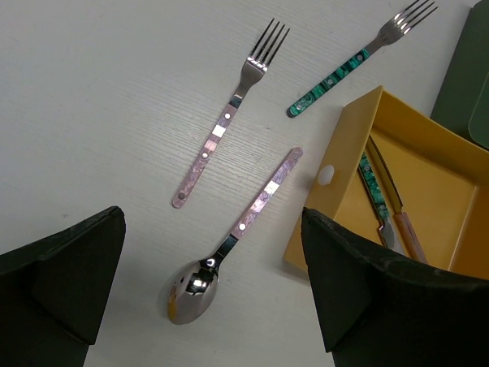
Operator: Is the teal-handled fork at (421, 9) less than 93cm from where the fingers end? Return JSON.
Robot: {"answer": true}
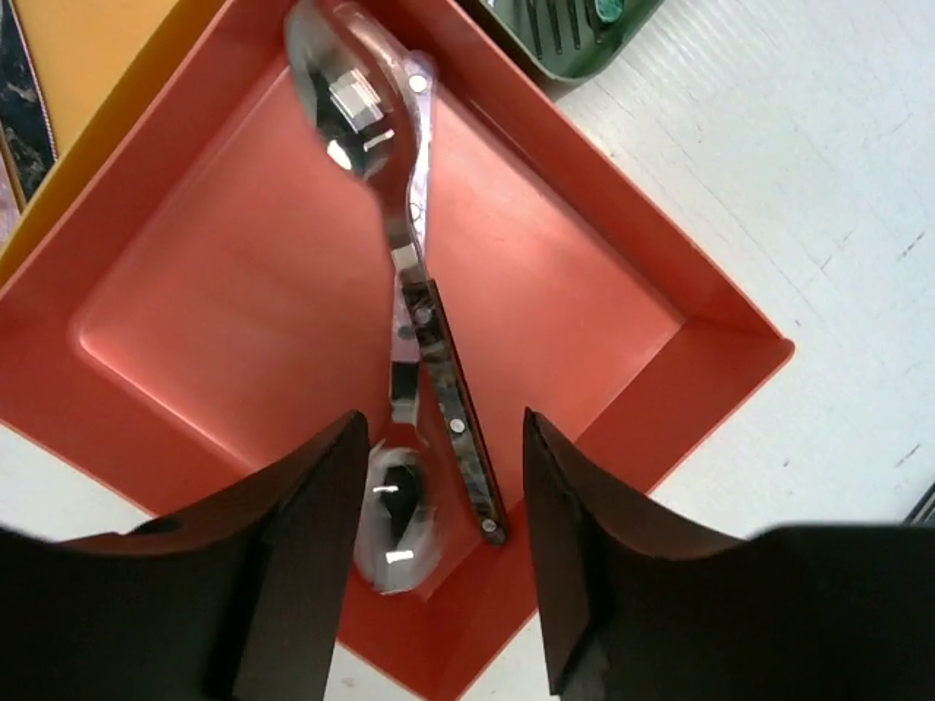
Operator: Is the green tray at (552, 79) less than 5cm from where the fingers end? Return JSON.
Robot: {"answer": false}
